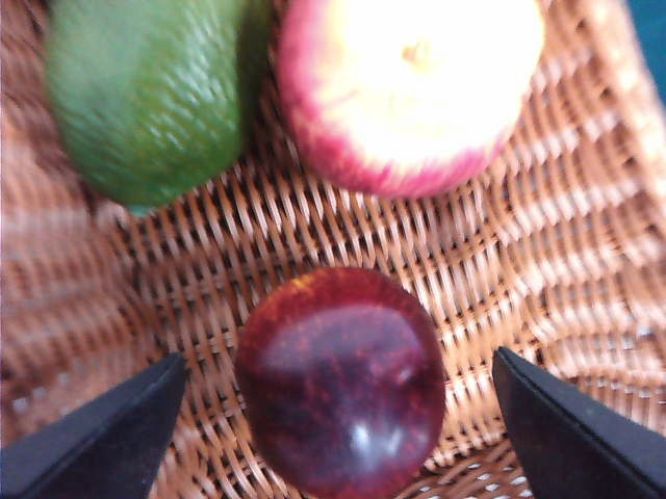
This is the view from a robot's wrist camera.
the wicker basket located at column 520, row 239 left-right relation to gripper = right
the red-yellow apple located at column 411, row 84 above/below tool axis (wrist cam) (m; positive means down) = -0.068
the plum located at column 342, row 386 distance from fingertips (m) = 0.012
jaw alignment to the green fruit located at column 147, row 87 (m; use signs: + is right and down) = -0.048, -0.067
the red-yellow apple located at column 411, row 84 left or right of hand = right
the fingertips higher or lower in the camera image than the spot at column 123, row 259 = lower
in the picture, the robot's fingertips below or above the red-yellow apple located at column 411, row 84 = below
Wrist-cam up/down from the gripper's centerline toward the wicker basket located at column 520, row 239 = up
